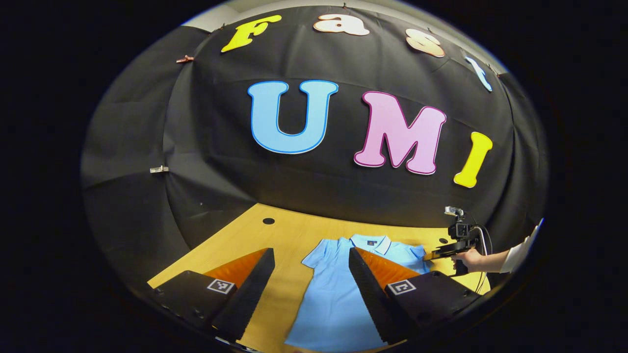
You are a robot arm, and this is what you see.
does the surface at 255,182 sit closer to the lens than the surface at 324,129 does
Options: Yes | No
No
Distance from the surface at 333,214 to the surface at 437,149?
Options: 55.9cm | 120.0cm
55.9cm
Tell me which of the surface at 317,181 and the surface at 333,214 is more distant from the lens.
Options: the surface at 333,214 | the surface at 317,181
the surface at 333,214
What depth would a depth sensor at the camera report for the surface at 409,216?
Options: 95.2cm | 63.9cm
63.9cm
